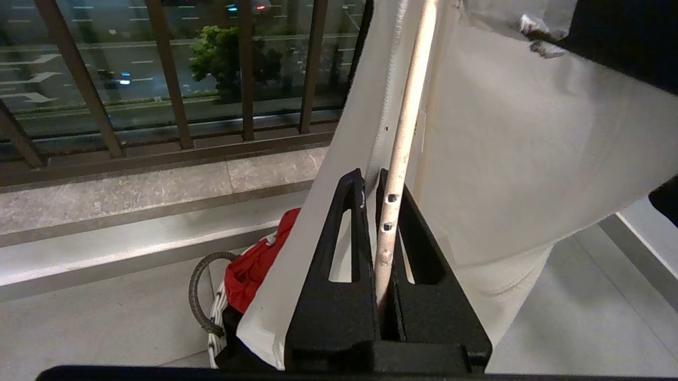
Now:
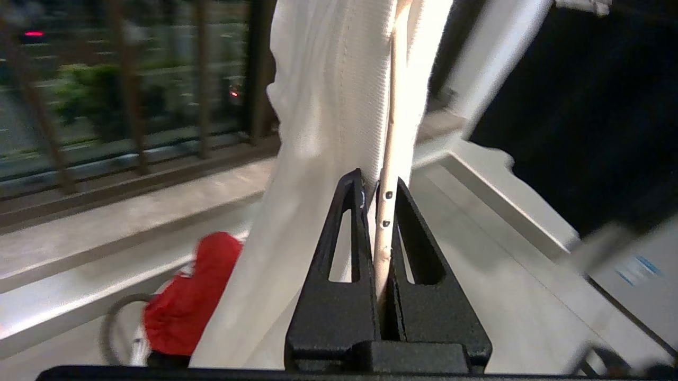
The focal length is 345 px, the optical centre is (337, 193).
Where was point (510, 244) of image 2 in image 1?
[627, 282]
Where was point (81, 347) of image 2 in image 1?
[178, 281]
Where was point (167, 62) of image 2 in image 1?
[286, 29]
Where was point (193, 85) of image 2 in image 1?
[305, 55]
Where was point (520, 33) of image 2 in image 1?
out of view
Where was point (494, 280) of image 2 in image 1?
[596, 318]
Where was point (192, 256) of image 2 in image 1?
[277, 223]
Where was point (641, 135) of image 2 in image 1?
out of view
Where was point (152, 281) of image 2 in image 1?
[241, 238]
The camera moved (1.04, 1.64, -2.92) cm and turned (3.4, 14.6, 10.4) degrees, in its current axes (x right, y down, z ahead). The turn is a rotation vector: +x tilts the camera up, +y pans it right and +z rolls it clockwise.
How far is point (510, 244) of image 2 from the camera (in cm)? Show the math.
In image 1: (627, 282)
Lens distortion: too large to triangulate
Depth by eye ≈ 134.7 cm
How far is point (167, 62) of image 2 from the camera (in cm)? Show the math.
In image 1: (286, 29)
Lens distortion: small
With the camera's turn undone = (286, 29) rotated by (-3.4, -14.6, -10.4) degrees = (164, 62)
Shift in x = 164 − 167 = -3 px, too small to triangulate
Depth by eye ≈ 63.2 cm
